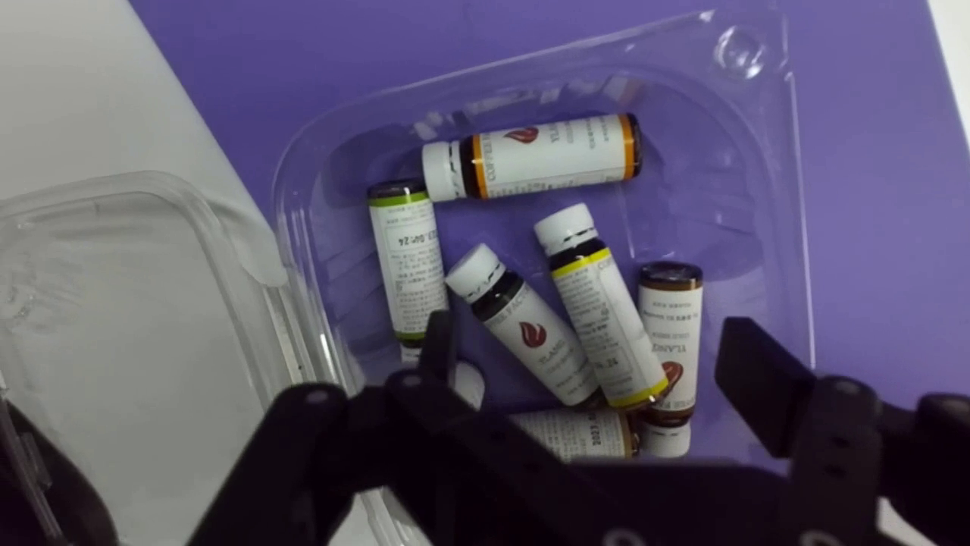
1. Can I get the width of the orange-banded bottle located at (556, 155)?
23 millimetres
2. Depth to the yellow-banded bottle located at (610, 326), please.
209 millimetres
3. distance the container located at (794, 195) and the yellow-banded bottle located at (610, 326)
92 millimetres
